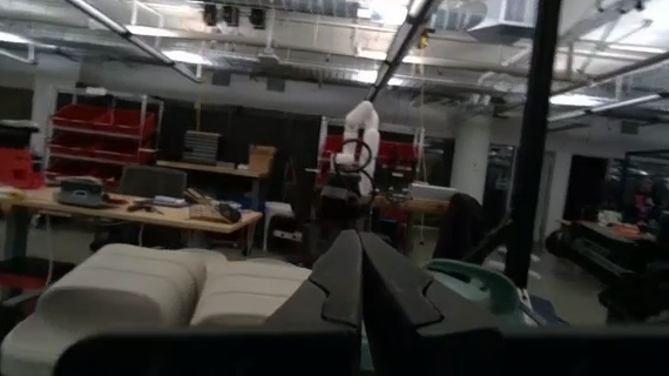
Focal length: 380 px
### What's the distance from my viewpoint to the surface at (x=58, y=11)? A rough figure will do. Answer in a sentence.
I'd estimate 13 feet.

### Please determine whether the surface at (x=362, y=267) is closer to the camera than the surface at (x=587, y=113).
Yes

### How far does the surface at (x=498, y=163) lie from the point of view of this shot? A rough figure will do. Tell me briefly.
About 15 feet from the camera.

